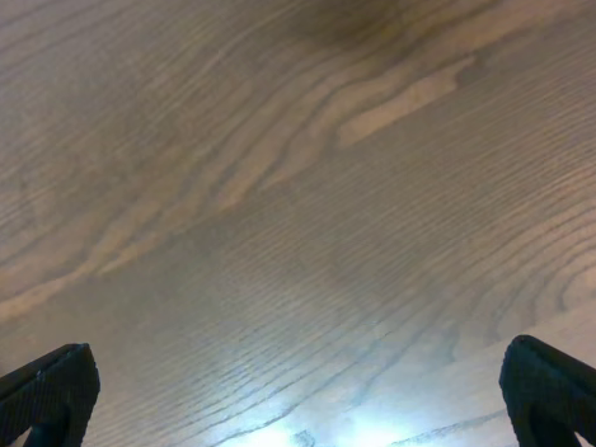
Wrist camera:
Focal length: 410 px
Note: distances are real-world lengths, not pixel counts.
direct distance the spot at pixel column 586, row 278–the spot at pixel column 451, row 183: 11.6 cm.
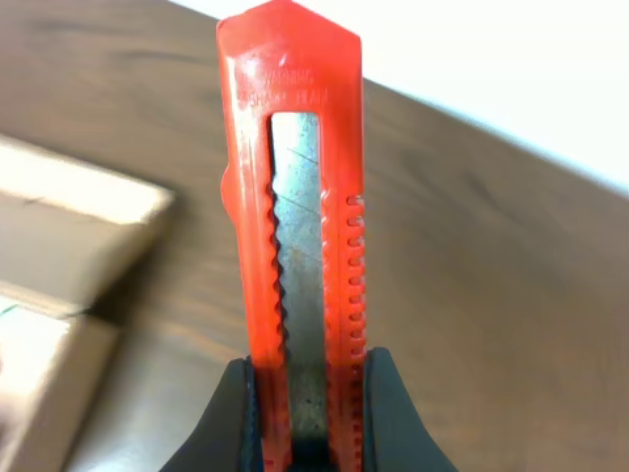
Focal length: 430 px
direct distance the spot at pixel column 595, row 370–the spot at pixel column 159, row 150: 49.5 cm.
